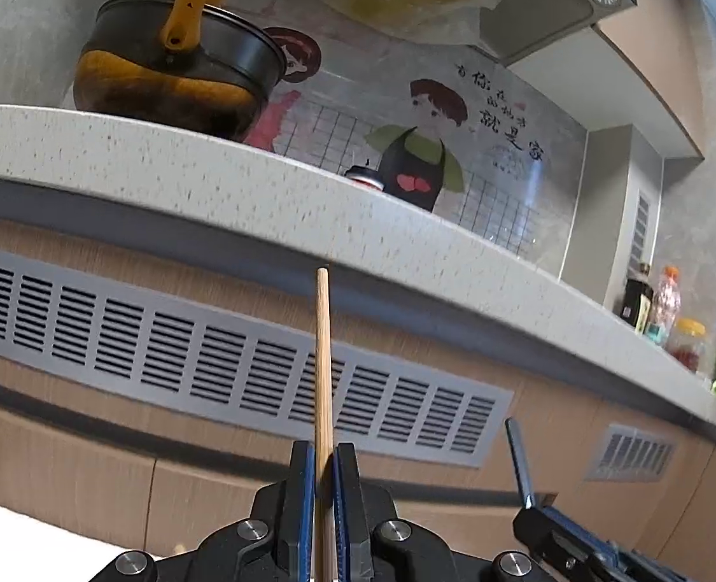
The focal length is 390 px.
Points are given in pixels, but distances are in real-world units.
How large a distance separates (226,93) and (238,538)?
1.589 ft

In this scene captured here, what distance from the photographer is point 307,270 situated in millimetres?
274

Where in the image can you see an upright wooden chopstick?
(322, 364)

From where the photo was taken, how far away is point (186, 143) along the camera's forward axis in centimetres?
21.7

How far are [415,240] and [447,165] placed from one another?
0.74m

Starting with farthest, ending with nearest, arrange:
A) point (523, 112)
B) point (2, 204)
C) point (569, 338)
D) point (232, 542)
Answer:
point (523, 112) → point (569, 338) → point (2, 204) → point (232, 542)

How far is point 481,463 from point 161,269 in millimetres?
327

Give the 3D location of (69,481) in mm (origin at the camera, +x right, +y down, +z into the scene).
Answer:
(-236, 148, 228)

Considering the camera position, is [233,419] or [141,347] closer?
[141,347]

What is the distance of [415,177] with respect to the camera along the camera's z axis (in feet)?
2.96

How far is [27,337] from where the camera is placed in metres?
0.21

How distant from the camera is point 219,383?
26.0 centimetres

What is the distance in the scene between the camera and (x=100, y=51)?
338 mm

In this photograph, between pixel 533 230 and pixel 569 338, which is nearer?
pixel 569 338

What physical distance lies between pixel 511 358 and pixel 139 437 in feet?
1.07

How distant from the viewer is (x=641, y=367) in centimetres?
37.2

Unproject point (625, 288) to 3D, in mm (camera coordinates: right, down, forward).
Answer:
(692, -33, 841)

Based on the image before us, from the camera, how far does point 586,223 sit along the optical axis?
1.01 meters
